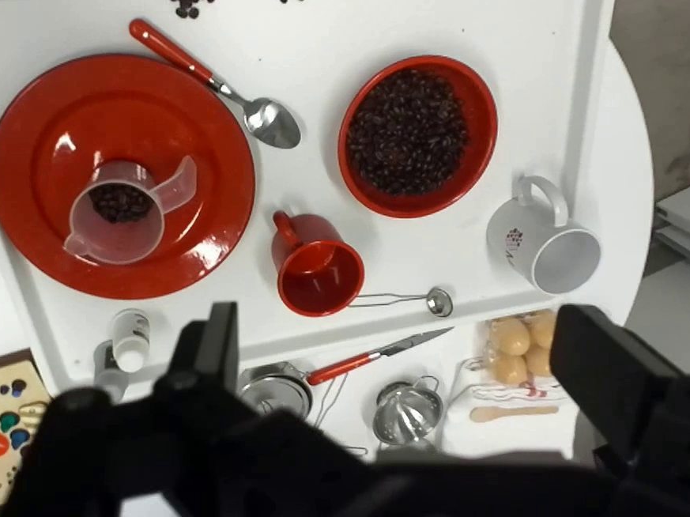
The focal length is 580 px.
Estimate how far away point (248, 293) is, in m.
0.683
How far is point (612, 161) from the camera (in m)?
0.698
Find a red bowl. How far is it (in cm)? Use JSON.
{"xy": [476, 140], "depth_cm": 59.9}
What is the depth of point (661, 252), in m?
1.811
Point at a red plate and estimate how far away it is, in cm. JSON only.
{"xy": [38, 186], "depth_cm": 57.7}
